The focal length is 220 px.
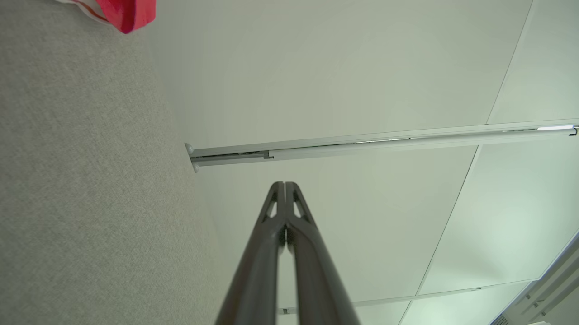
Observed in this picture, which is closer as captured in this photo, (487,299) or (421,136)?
(421,136)

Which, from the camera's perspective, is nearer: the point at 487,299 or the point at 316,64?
the point at 316,64

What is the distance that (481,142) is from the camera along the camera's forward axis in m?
0.766

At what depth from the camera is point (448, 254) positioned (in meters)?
1.106

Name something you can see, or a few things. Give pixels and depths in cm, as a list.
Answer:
- garment (122,14): 17.9 cm

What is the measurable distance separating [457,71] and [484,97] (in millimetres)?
150

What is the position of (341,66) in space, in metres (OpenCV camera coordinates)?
(0.147, -0.303, 0.628)

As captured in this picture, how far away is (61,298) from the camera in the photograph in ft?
0.452

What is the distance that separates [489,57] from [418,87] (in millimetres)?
221

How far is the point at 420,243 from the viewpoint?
1.054 m

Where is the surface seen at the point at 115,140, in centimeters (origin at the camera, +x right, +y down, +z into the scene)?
(-16.7, -3.0, 20.7)

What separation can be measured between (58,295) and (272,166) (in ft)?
2.179

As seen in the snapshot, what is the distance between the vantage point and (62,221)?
0.478 feet

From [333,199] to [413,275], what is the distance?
2.464ft

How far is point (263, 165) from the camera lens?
0.781 metres

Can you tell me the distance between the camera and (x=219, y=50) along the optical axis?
23.01 inches

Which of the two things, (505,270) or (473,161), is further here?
(505,270)

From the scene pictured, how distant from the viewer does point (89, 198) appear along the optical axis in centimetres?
17.0
